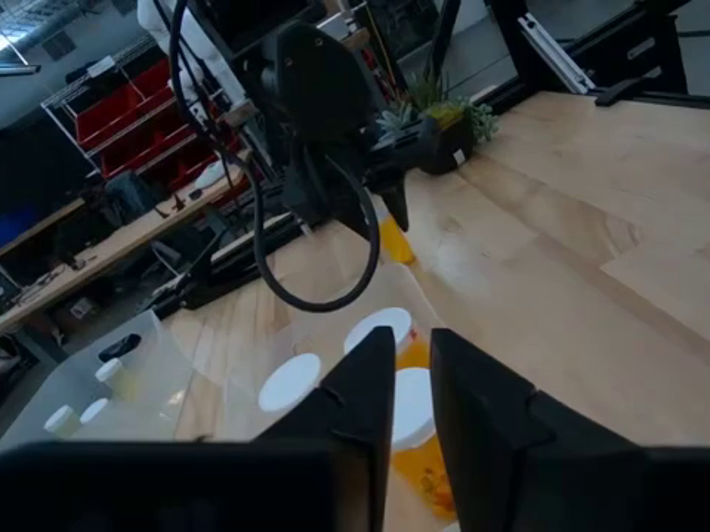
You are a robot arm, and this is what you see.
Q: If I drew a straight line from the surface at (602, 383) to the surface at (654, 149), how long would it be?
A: 0.271 meters
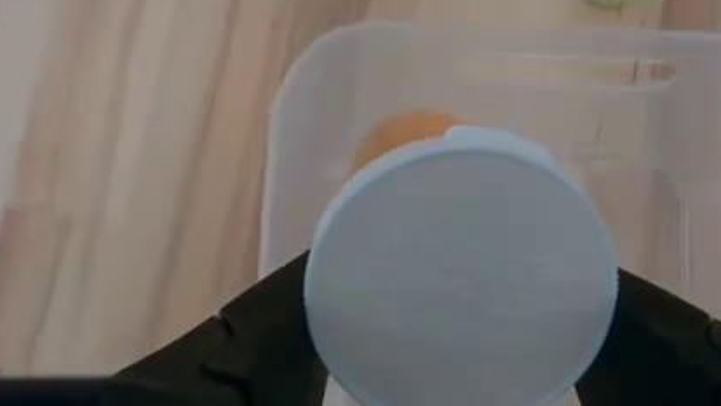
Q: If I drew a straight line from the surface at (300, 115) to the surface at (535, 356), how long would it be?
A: 0.144 meters
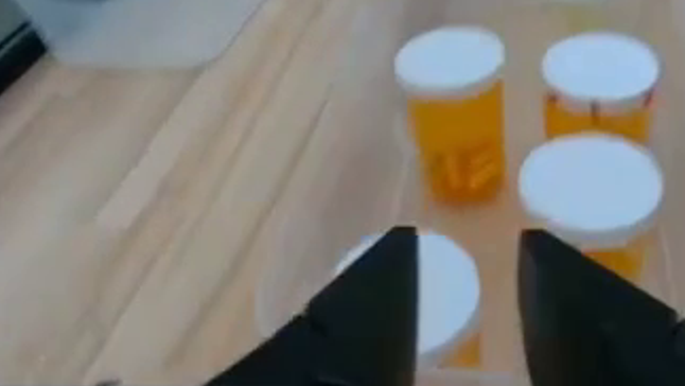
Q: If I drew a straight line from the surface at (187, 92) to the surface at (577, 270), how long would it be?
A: 0.363 meters
